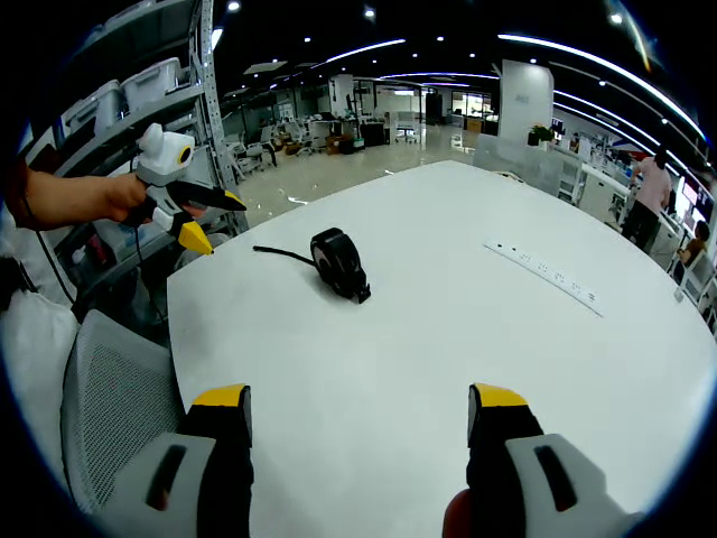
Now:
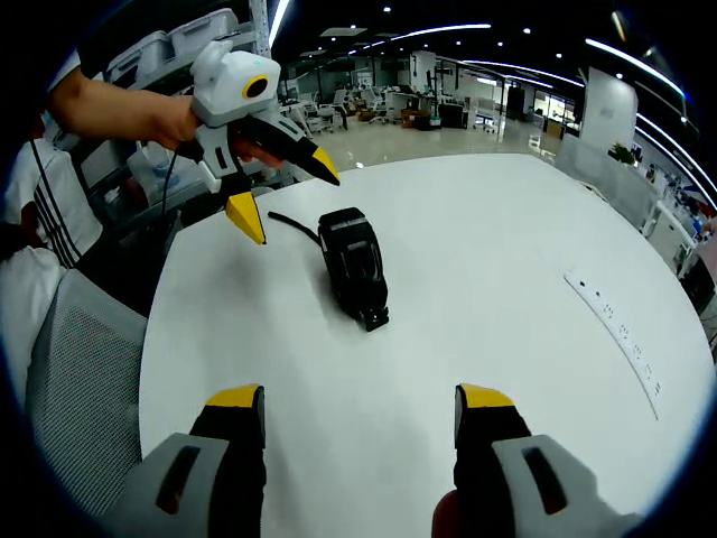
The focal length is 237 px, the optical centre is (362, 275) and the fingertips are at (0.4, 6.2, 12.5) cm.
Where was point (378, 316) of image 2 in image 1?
[364, 292]
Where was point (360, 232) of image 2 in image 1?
[343, 241]
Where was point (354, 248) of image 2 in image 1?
[343, 251]
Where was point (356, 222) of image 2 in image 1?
[339, 236]
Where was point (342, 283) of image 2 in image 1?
[338, 276]
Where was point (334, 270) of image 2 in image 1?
[332, 269]
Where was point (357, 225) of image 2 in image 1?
[341, 237]
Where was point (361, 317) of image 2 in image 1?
[354, 295]
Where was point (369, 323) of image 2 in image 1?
[359, 296]
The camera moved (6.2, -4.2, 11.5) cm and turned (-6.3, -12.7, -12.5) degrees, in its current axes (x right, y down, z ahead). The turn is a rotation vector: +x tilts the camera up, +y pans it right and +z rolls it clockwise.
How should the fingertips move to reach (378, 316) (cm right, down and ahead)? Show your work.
Match in image 1: (364, 292)
Lens distortion: small
Corrected for the turn = (364, 292) rotated by (6.3, 12.7, 12.5) degrees = (416, 272)
Parallax in y = 272 - 316 = -44 px
Pixels from centre = 272 - 275 = -3 px
Depth = (focal length × move down - pixels from centre × move ahead) / parallax = (237 × (-4.2) - (-3) × 11.5) / (-44) = (-995.4 - (-34.5)) / (-44) = -960.9 / (-44) = 21.8 cm
Right of the camera = (x - centre x) × depth / focal length = (378 - 362) × 21.8 / 237 = 1.5 cm
Down from the camera = (y - centre y) × depth / focal length = (316 - 275) × 21.8 / 237 = 3.8 cm
From the fingertips = (right, down, depth) - fingertips = (1.5, 3.8, 21.8) - (0.4, 6.2, 12.5) = (1.1, -2.4, 9.3) cm
Would the fingertips close on that exact spot? no
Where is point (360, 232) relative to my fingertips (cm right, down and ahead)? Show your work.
Match in image 1: (343, 241)
Lens distortion: small
Corrected for the turn = (343, 241) rotated by (6.3, 12.7, 12.5) degrees = (407, 216)
Parallax in x = 407 - 360 = 47 px
Pixels from centre = 407 - 362 = 45 px
Depth = (focal length × move right - pixels from centre × move ahead) / parallax = (237 × 6.2 - 45 × 11.5) / 47 = (1469.4 - 517.5) / 47 = 951.9 / 47 = 20.3 cm
Right of the camera = (x - centre x) × depth / focal length = (360 - 362) × 20.3 / 237 = -0.2 cm
Down from the camera = (y - centre y) × depth / focal length = (232 - 275) × 20.3 / 237 = -3.7 cm
From the fingertips = (right, down, depth) - fingertips = (-0.2, -3.7, 20.3) - (0.4, 6.2, 12.5) = (-0.6, -9.9, 7.8) cm
Would the fingertips close on that exact spot? no
